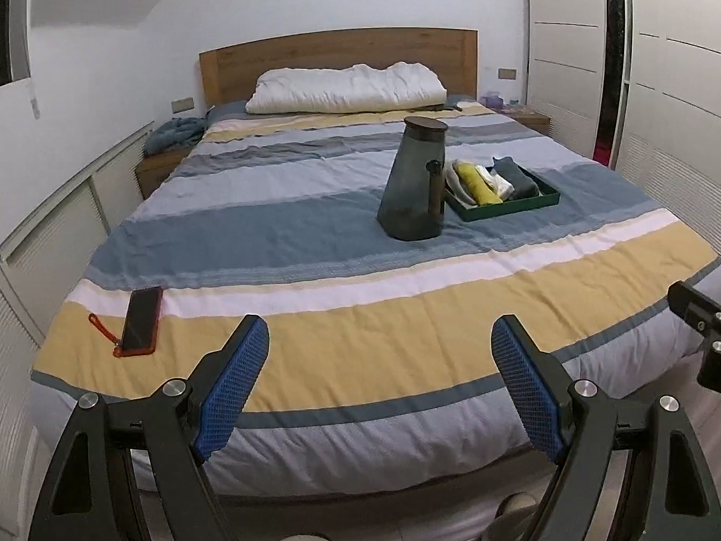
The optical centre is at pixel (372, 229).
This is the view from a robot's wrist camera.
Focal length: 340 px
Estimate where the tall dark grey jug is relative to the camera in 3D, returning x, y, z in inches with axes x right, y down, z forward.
(2.1, -2.8, 24.4)
